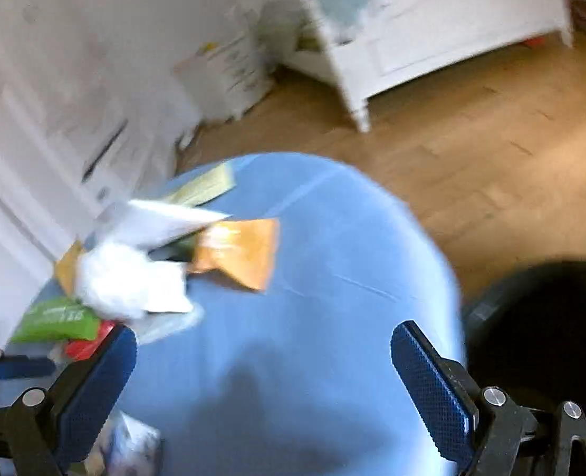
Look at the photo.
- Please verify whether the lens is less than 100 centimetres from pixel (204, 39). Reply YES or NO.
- NO
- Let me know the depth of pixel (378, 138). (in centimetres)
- 145.2 centimetres
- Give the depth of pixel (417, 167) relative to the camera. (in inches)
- 47.3 inches
